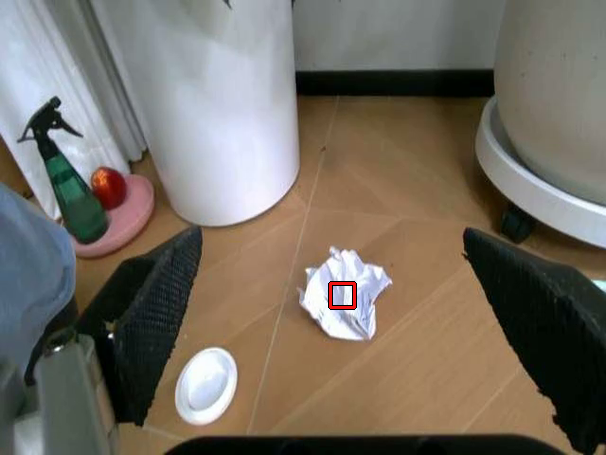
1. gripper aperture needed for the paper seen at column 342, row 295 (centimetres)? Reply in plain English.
In reality, the paper seen at column 342, row 295 is 11.5 cm wide.
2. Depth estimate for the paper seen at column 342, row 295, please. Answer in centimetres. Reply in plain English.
The paper seen at column 342, row 295 is at a depth of 49.3 cm.
